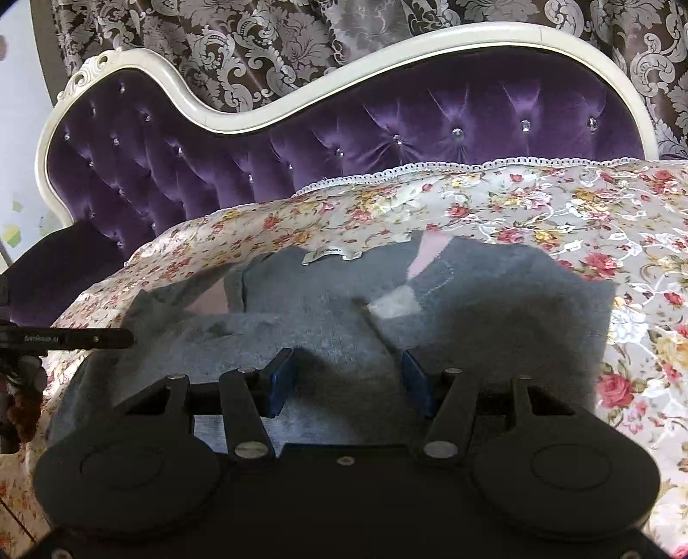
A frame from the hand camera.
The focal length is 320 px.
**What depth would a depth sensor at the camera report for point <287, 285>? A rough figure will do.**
That's 0.27 meters.

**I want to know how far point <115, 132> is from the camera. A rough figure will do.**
0.53 meters, roughly.

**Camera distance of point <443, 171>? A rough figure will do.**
Roughly 0.39 meters.

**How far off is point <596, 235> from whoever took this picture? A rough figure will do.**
The depth is 0.20 meters.

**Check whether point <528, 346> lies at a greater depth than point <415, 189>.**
No.

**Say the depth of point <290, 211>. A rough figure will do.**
It's about 0.41 meters away.

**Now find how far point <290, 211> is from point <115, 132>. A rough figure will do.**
Close to 0.53 meters.

